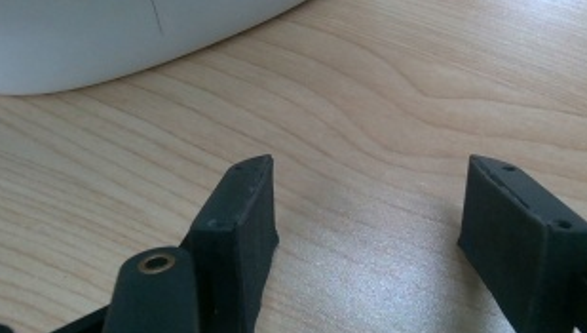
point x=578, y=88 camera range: 4.9 inches
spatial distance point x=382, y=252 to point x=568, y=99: 3.1 inches
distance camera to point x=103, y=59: 5.1 inches
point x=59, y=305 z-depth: 4.2 inches
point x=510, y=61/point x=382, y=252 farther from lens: Point x=510, y=61
